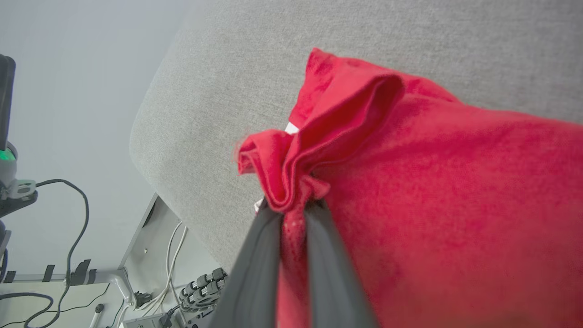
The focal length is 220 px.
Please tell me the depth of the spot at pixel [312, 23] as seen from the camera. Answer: 0.221 m.
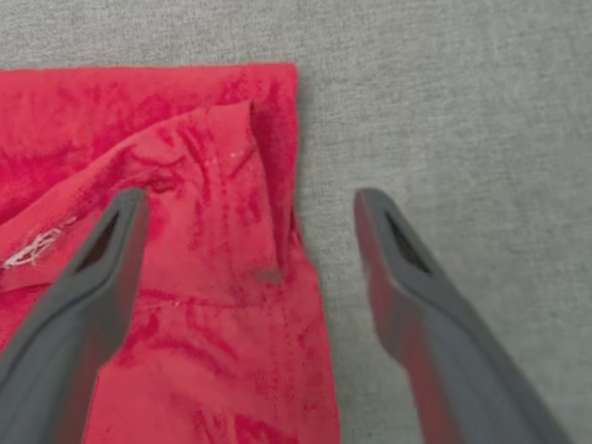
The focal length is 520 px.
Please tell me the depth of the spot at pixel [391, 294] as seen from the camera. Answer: 0.088 m.
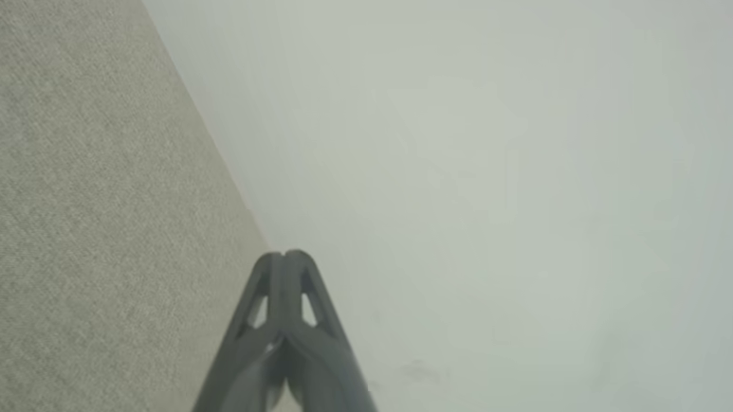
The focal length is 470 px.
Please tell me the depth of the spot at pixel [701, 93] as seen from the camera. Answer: 0.600 m.
